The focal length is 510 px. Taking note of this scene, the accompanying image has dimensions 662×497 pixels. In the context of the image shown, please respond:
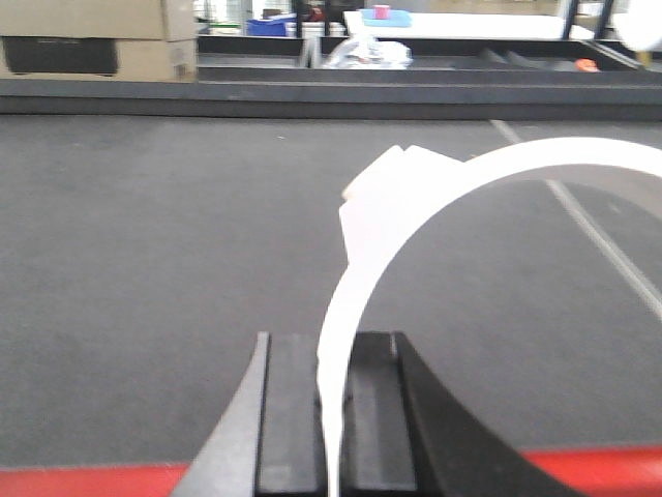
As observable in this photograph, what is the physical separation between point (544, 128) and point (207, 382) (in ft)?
3.046

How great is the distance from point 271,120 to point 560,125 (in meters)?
0.638

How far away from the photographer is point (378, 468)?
78mm

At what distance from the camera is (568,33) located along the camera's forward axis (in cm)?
201.1

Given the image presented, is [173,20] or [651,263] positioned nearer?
[651,263]

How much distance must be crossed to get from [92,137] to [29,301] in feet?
1.760

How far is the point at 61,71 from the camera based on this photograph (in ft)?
3.710

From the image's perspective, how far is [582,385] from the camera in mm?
510

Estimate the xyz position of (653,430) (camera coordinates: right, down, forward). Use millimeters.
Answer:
(289, 177, 462)

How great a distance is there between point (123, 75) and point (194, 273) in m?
0.677

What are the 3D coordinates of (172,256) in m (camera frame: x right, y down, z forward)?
(-0.214, 0.033, 0.699)

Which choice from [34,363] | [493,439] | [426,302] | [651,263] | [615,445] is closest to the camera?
[493,439]

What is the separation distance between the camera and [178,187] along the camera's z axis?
34.29 inches

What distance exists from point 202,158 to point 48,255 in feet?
1.160

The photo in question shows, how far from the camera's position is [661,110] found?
1156mm

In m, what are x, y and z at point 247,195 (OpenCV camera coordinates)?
(-0.137, -0.062, 0.854)

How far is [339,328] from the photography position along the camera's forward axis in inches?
4.14

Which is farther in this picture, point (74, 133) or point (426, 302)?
point (74, 133)

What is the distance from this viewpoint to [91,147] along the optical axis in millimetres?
1006

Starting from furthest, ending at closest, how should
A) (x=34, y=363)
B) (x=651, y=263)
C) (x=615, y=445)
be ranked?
(x=651, y=263)
(x=34, y=363)
(x=615, y=445)

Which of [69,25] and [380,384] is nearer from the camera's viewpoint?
[380,384]

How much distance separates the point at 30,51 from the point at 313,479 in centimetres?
128.7

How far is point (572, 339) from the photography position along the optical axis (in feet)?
1.864
